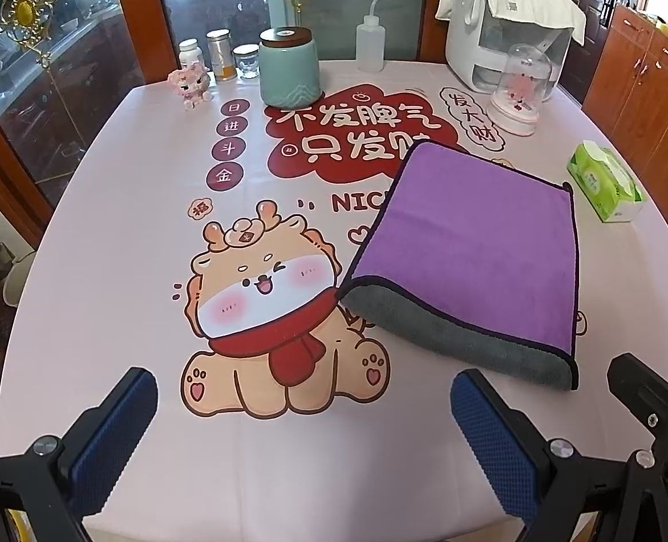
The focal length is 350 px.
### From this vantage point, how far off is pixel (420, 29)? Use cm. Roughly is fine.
69 cm

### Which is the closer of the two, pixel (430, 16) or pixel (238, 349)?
pixel (238, 349)

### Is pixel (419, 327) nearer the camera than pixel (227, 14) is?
yes

